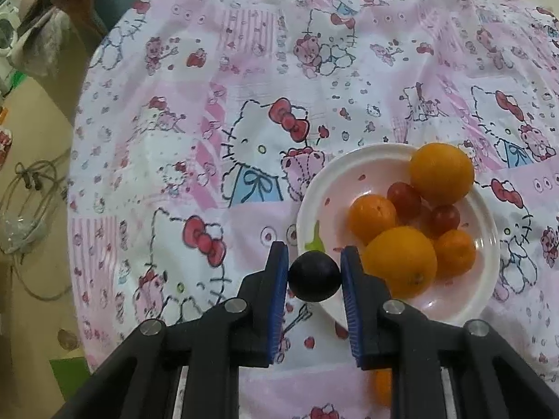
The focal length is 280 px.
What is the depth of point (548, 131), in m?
0.301
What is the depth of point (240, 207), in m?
0.247
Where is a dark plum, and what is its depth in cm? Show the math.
Pixel: (313, 278)
Edge pixels: (295, 259), (332, 296)
Span in the image = √((332 - 295)² + (296 - 259)²) = 52 px
True span ≈ 2.3 cm
Depth = focal length · true span / span in the image = 280 · 2.3 / 52 = 12.4 cm
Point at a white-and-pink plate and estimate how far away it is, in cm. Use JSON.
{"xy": [489, 249], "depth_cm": 23.3}
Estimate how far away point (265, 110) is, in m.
0.304
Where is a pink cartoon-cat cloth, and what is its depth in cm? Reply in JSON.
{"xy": [265, 81], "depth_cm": 33.6}
